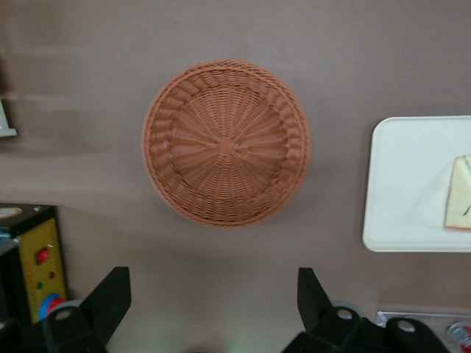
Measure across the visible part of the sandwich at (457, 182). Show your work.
Physical size ≈ 14.4 cm
Edge pixels: (457, 157), (457, 229)
Size in pixels = 229 − 157 = 72 px
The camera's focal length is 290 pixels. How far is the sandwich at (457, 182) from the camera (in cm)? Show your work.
Depth = focal length × physical size / size in pixels = 290 × 14.4 / 72 = 58.0 cm
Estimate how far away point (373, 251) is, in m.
0.59
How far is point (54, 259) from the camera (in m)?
0.59
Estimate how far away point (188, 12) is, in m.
0.50
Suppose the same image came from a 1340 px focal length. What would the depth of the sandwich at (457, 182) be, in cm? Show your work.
Depth = focal length × physical size / size in pixels = 1340 × 14.4 / 72 = 268.0 cm
